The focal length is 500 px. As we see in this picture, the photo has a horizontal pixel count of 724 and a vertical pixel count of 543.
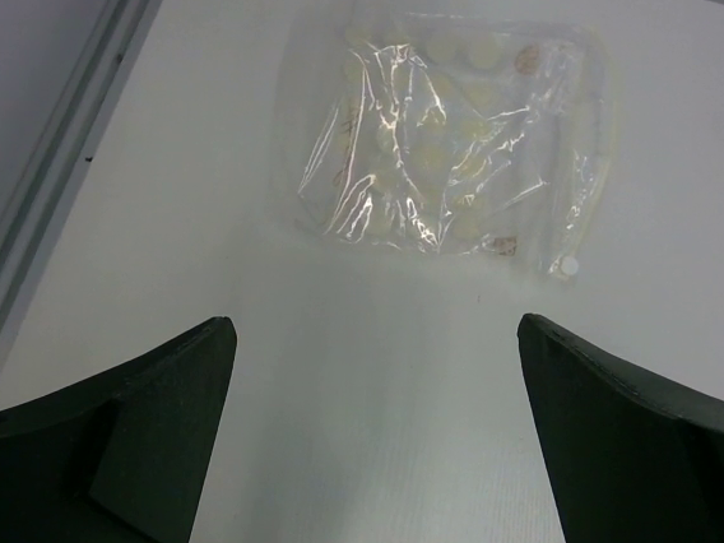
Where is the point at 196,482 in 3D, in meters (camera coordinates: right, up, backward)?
(-0.040, -0.051, -0.122)

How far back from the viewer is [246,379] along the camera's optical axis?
38.7 centimetres

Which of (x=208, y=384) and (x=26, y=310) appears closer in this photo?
(x=208, y=384)

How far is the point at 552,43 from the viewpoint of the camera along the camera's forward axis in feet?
1.712

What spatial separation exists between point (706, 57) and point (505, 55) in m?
0.237

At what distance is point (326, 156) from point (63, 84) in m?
0.257

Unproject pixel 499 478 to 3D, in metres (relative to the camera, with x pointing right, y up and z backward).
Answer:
(0.106, -0.160, -0.382)

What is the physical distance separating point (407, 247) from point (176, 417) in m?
0.338

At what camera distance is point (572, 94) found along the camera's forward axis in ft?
1.651

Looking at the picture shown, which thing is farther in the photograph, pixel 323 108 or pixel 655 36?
pixel 655 36

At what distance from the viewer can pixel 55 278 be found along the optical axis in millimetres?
397

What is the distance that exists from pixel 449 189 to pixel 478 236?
5.2 cm

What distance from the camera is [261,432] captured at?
1.234 feet

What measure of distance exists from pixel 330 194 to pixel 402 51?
178 millimetres

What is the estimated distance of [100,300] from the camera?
0.396 metres

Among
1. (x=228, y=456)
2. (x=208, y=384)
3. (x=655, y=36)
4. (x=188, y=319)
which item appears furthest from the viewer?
(x=655, y=36)

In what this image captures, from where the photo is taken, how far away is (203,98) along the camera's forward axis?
460mm

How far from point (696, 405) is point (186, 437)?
0.104m

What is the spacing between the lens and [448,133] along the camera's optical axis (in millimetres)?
473

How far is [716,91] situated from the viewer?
20.64 inches

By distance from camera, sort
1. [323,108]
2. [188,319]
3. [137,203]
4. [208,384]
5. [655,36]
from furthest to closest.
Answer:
1. [655,36]
2. [323,108]
3. [137,203]
4. [188,319]
5. [208,384]

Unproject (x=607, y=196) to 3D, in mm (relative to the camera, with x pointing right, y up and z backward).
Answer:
(235, 71, -468)

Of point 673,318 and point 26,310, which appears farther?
point 673,318
